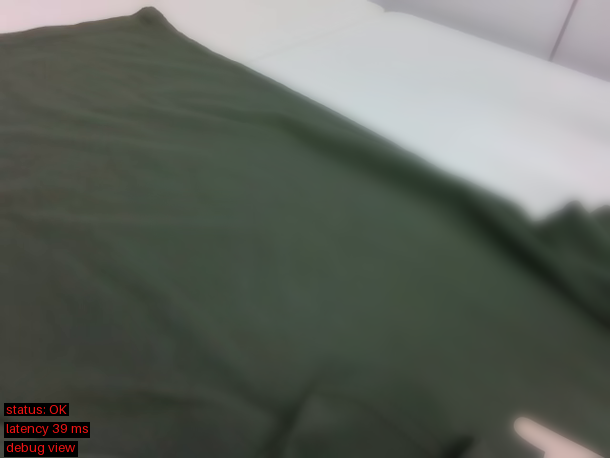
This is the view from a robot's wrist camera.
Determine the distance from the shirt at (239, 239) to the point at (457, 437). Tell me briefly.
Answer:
The straight-line distance between the shirt at (239, 239) and the point at (457, 437) is 14.9 centimetres.
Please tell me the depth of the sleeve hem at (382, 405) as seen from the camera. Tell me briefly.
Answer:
The depth of the sleeve hem at (382, 405) is 24.4 centimetres.
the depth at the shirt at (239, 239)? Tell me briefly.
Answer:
From where the picture was taken, the shirt at (239, 239) is about 31.8 centimetres away.
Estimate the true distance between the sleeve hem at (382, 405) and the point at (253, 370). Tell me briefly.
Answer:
The distance of the sleeve hem at (382, 405) from the point at (253, 370) is about 5.6 centimetres.
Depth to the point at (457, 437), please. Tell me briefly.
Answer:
The camera sees the point at (457, 437) at a depth of 23.7 centimetres.
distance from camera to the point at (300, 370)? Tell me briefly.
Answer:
From where the picture was taken, the point at (300, 370) is about 25.1 centimetres away.
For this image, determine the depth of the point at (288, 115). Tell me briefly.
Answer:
In this image, the depth of the point at (288, 115) is roughly 43.5 centimetres.
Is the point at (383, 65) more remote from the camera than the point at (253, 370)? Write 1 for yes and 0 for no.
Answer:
1
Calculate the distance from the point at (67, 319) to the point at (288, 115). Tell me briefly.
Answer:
As the crow flies, the point at (67, 319) to the point at (288, 115) is 23.9 centimetres.
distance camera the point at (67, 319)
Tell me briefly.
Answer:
Along the camera's viewing axis, the point at (67, 319) is 25.4 centimetres out.
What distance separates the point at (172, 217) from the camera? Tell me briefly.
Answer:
The range from the camera to the point at (172, 217) is 32.4 centimetres.
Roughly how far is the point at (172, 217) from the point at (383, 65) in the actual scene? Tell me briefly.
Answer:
Between the point at (172, 217) and the point at (383, 65), the distance is 34.4 centimetres.
